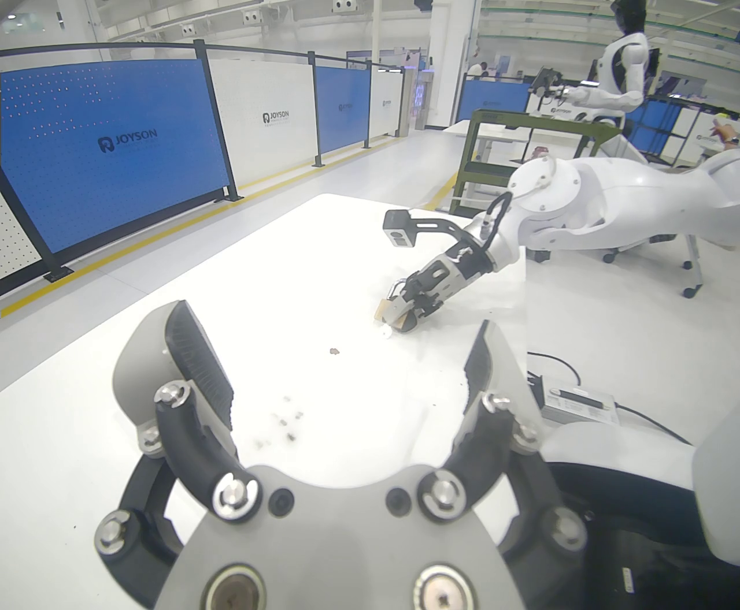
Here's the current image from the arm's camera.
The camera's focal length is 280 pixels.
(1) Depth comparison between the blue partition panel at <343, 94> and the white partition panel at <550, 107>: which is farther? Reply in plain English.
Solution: the blue partition panel
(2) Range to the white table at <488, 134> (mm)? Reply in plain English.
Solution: The white table at <488, 134> sits about 1814mm away.
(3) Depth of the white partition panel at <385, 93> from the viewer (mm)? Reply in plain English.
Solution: 4136mm from the camera.
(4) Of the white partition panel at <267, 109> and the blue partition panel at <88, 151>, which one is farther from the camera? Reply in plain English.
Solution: The white partition panel is farther.
